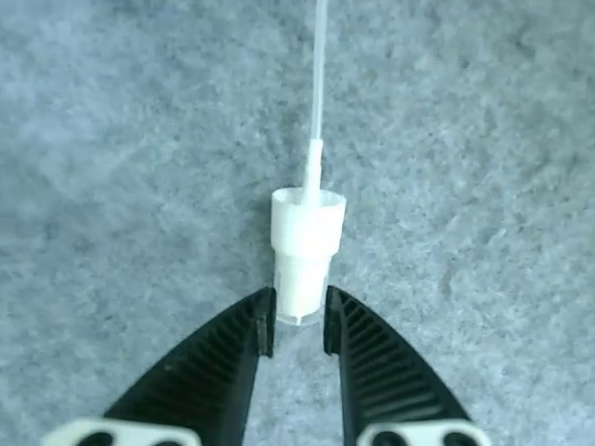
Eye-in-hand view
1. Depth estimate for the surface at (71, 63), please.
~12.2 centimeters.
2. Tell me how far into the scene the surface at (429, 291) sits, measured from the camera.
~15.6 centimeters.
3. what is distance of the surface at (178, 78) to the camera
~12.7 centimeters.
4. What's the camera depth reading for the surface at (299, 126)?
~13.6 centimeters.
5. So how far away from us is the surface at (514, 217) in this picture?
~15.4 centimeters.
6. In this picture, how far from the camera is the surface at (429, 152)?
~14.4 centimeters.
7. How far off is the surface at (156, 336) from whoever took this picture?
~14.7 centimeters.
